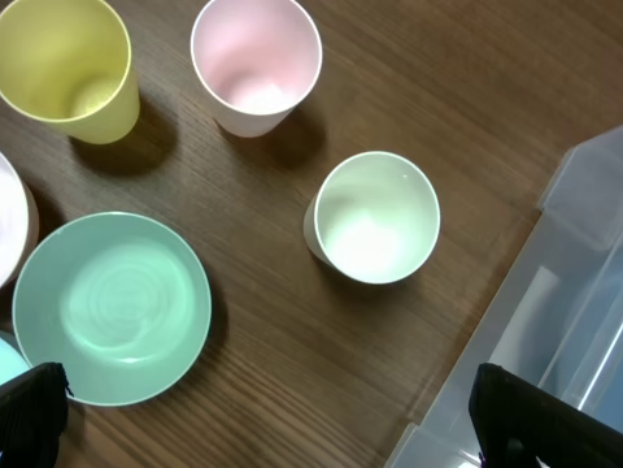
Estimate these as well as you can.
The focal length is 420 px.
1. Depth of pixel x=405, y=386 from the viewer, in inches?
13.1 in.
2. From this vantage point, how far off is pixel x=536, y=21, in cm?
38.3 cm.
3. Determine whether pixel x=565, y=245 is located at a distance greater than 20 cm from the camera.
Yes.
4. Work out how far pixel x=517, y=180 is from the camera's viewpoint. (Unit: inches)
14.5 in.
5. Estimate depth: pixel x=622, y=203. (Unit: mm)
270 mm.
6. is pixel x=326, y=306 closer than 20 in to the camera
Yes.
